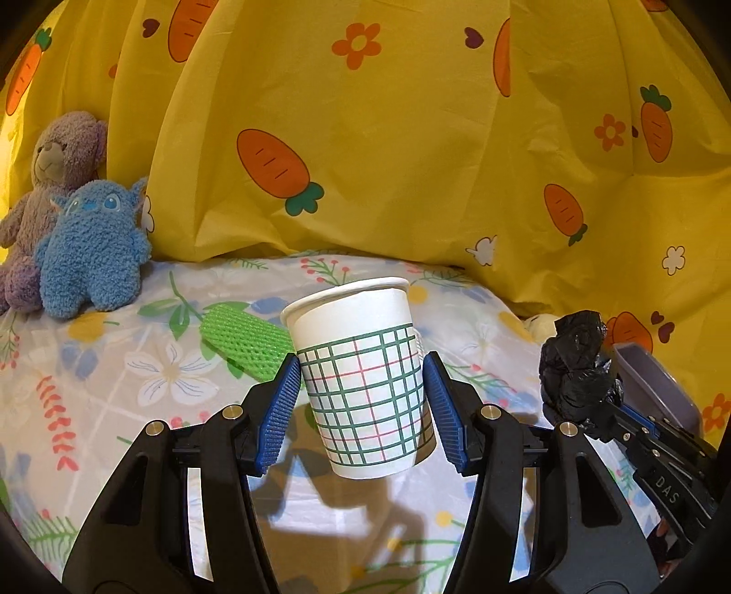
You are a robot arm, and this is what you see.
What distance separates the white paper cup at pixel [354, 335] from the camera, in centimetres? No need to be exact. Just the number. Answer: 10
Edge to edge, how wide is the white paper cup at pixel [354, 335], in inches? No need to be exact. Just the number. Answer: 2
